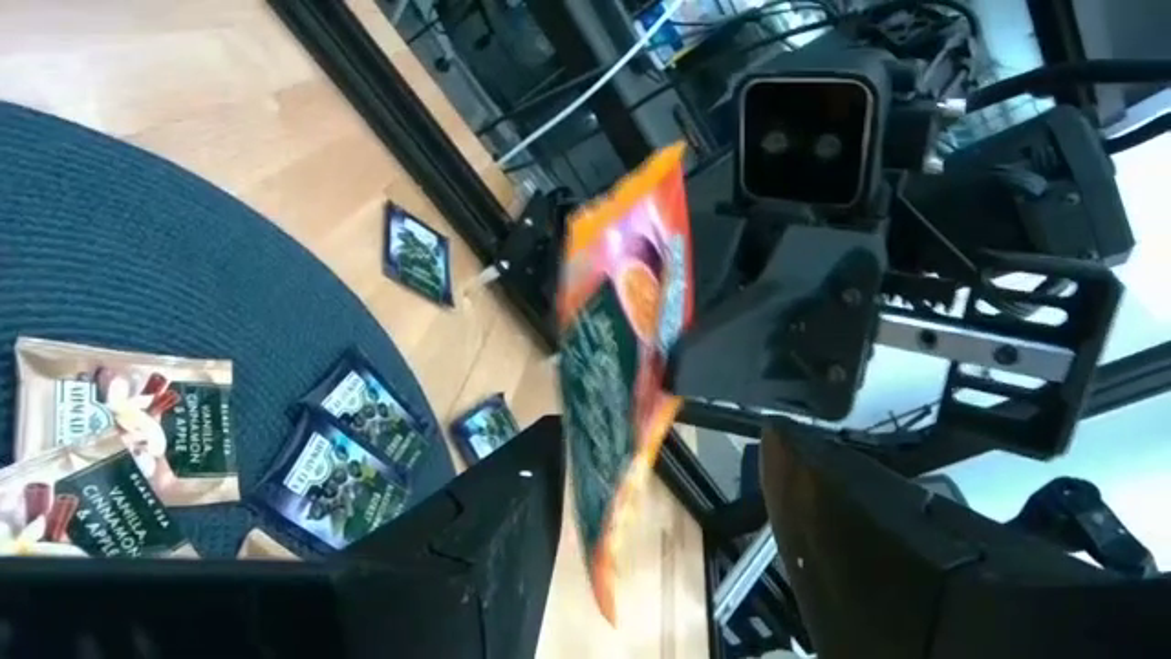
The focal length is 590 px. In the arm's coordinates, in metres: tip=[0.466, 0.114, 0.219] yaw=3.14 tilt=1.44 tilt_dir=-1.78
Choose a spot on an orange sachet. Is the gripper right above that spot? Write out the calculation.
Orange sachet: at (624, 295)
Where the gripper would land: (591, 464)
Gap right in the image ≈ -0.015 m (measured parallel to the ground, though from here the point appears right of the landing spot)
Gap up in the image ≈ 0.025 m
Image right, in the arm's axes = (cos(yaw), sin(yaw)) = (cos(3.14), sin(3.14)) = (-1.000, 0.002)
Image up, in the arm's axes = (-sin(yaw), cos(yaw)) = (-0.002, -1.000)
Move = gap right × image right + gap up × image up = -0.015 × (-1.000, 0.002) + 0.025 × (-0.002, -1.000) = (0.015, -0.025) m
New position = tip + move = (0.466, 0.114) + (0.015, -0.025) = (0.481, 0.089) m
Length of the move = √(0.015² + (-0.025)²) = 0.029 m
Lined up (within 0.02 m)? 0.029 ≥ 0.02, so no
